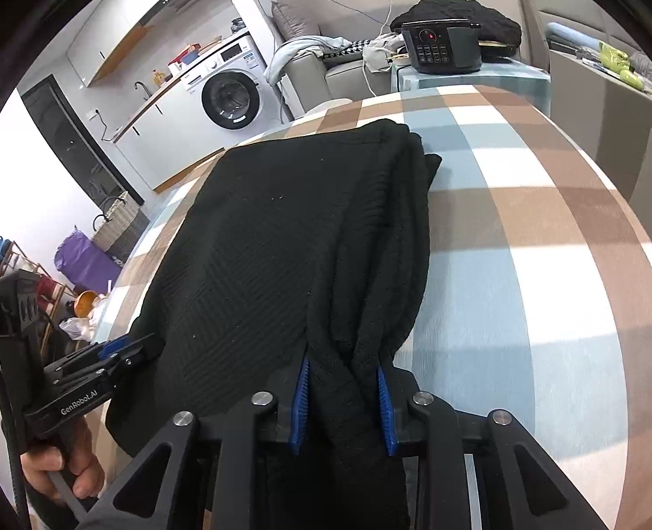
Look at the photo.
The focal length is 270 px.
What depth would a depth sensor at the camera report for the washing machine at (229, 100)? No need to be exact. Reply in plain English.
Depth: 1.82 meters.
Of the spot at (490, 129) and the cloth at (372, 253), which is a longer way from the camera? Reply in plain English.
It would be the spot at (490, 129).
Is the spot at (138, 226) nearer to the camera than the spot at (556, 196), or the other way round? Reply in plain English.
That would be the spot at (556, 196).
